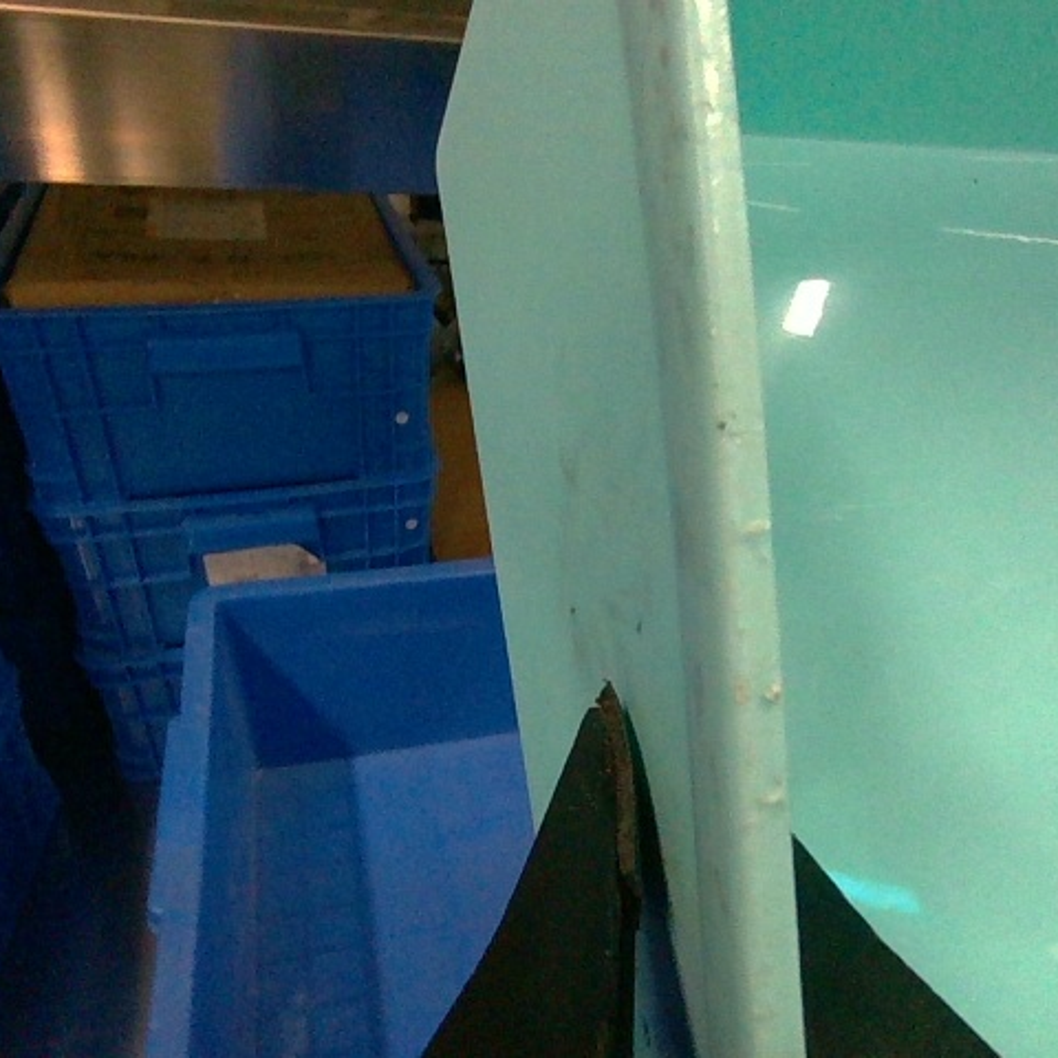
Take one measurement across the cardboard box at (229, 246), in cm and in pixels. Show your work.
True size: about 28.3 cm
Edges: (23, 246), (393, 246)
Size in the image = 393 - 23 = 370 px
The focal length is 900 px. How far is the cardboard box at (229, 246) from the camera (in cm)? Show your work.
Depth = focal length * true size / size in the image = 900 * 28.3 / 370 = 68.8 cm
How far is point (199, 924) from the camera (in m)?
0.40
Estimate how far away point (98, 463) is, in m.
0.67
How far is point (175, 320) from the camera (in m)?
0.63
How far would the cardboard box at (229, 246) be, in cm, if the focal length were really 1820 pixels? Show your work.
Depth = focal length * true size / size in the image = 1820 * 28.3 / 370 = 139.2 cm
